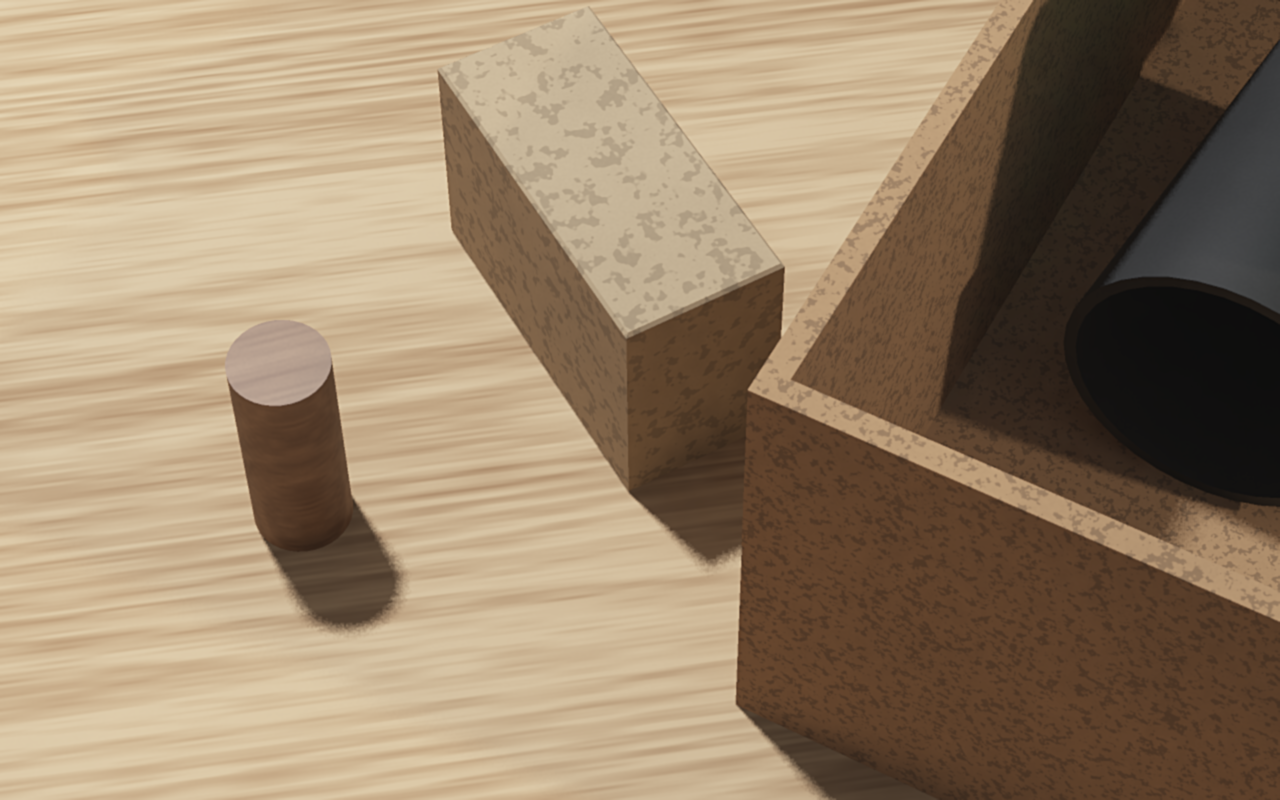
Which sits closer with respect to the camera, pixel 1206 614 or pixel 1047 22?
pixel 1206 614

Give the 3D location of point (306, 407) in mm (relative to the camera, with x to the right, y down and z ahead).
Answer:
(-72, 2, 670)

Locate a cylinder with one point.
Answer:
(290, 434)

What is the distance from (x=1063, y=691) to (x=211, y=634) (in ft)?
0.66

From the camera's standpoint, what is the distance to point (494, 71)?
717 mm

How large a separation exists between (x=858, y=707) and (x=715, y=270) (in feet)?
0.33

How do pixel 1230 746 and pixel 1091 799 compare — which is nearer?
pixel 1230 746

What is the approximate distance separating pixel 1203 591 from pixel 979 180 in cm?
13.8

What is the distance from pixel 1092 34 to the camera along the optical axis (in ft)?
2.36

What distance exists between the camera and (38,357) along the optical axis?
2.447 ft

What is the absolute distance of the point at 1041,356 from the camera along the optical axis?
2.430 feet

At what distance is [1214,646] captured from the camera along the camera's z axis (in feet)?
1.89

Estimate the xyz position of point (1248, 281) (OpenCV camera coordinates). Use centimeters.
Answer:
(13.1, -2.5, 66.2)

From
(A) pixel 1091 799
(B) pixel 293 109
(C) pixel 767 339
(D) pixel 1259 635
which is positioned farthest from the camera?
(B) pixel 293 109

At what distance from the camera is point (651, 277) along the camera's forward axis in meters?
0.68

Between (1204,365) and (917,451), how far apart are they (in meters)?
0.17

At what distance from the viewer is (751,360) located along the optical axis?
0.71m

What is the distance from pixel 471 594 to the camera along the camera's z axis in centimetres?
70.6
